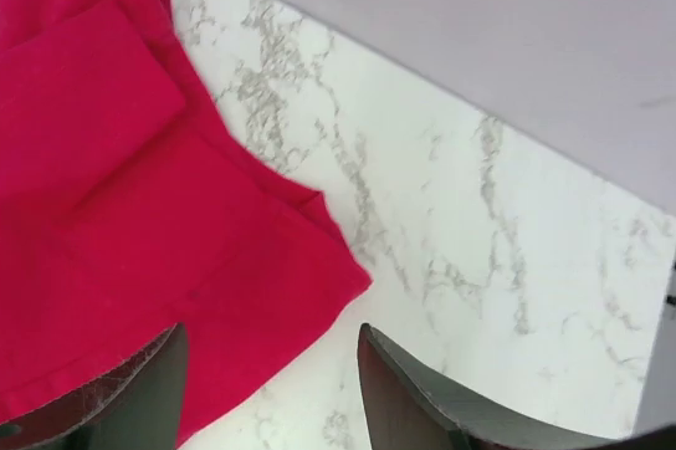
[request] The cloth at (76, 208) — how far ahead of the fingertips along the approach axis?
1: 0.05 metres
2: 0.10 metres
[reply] 2
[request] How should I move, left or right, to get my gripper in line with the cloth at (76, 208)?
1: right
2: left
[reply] 2
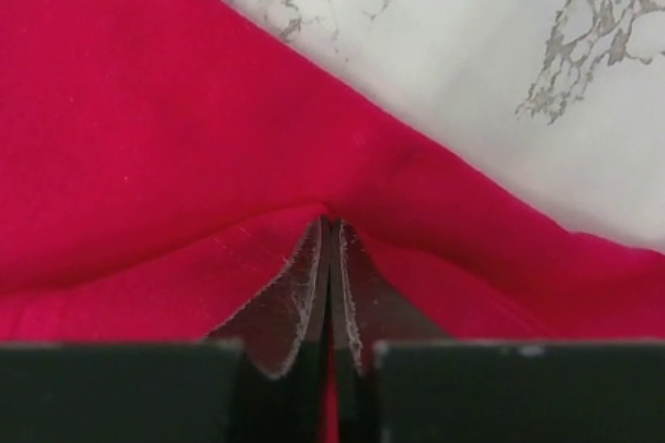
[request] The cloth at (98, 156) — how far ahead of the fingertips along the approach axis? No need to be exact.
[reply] 0.01 metres
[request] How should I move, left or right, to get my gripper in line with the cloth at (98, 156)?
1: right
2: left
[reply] 2
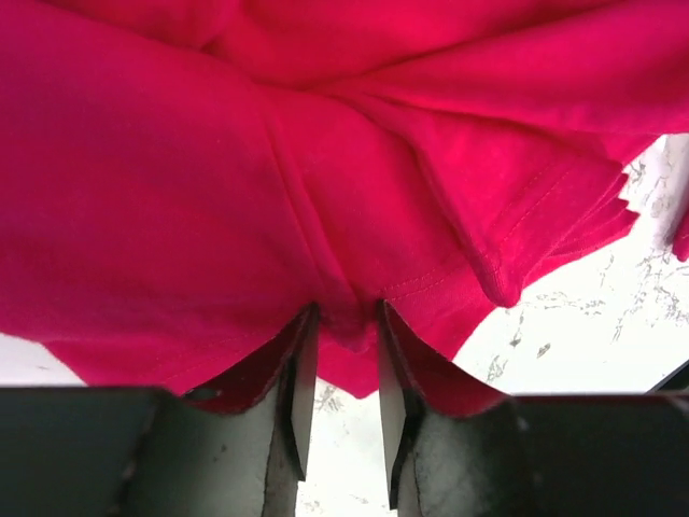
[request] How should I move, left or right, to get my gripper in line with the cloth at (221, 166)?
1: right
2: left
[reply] 2
